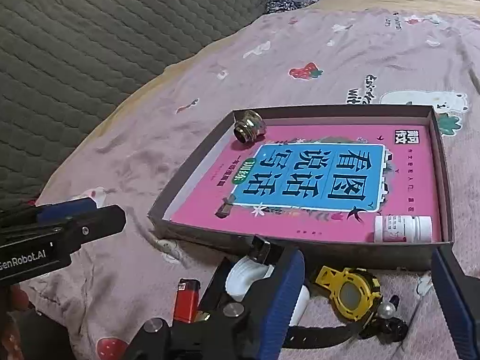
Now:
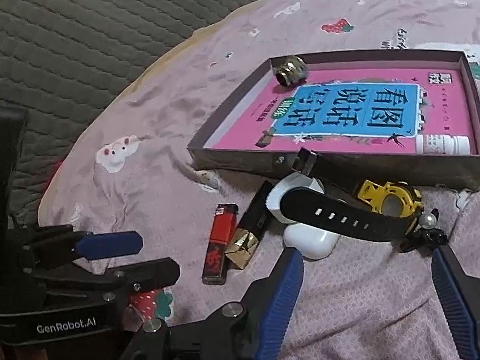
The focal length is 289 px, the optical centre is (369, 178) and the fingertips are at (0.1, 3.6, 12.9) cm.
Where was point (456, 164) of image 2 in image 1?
[417, 249]
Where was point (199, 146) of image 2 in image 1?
[159, 216]
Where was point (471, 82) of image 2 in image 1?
[438, 144]
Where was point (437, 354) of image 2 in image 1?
out of view
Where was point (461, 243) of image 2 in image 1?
[421, 331]
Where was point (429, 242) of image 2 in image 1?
[388, 332]
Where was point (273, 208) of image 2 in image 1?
[231, 293]
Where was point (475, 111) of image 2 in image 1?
[441, 180]
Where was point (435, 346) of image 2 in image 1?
out of view
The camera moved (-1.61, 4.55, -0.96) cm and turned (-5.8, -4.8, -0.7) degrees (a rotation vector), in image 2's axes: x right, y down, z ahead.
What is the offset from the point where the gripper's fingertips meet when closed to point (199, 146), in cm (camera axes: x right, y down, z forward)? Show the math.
Match in image 1: (159, 216)
Lens distortion: too large to triangulate
Estimated depth ≈ 28.7 cm
Right of the camera ≈ -19.4 cm
Down from the camera ≈ -3.6 cm
From the fingertips = (right, down, depth) − fingertips = (-19.4, -3.6, 28.7) − (0.1, 3.6, 12.9) = (-19.5, -7.2, 15.8) cm
Between the fingers? no
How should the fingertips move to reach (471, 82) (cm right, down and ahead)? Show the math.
Match in image 1: (438, 144)
Lens distortion: too large to triangulate
Estimated depth ≈ 31.3 cm
Right of the camera ≈ 12.0 cm
Down from the camera ≈ -11.3 cm
From the fingertips = (right, down, depth) − fingertips = (12.0, -11.3, 31.3) − (0.1, 3.6, 12.9) = (11.9, -14.9, 18.4) cm
Between the fingers? no
